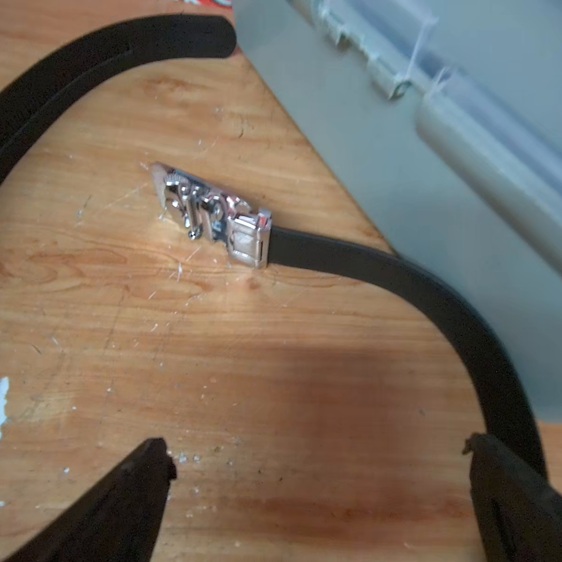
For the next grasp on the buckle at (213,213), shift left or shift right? left
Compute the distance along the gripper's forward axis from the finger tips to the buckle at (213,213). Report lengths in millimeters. 122 millimeters
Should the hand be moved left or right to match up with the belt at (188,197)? left
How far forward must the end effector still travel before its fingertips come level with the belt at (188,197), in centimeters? 12.4 centimeters
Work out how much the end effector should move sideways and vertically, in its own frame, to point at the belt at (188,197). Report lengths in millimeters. left by 79 millimeters and up by 43 millimeters
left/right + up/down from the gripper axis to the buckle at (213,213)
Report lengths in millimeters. left by 65 millimeters and up by 35 millimeters
